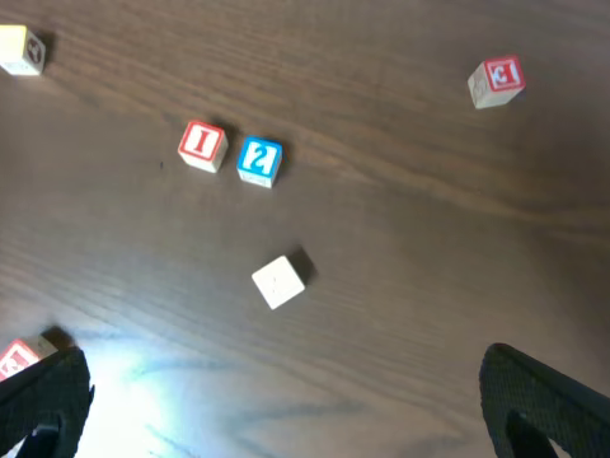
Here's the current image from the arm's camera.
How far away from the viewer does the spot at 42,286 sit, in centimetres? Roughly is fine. 33 centimetres
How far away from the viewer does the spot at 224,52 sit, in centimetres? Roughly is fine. 38 centimetres
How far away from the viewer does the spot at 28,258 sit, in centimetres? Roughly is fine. 34 centimetres
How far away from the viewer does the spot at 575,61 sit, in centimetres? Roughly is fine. 39 centimetres
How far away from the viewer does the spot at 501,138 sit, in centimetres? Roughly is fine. 38 centimetres
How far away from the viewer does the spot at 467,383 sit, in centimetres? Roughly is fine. 34 centimetres
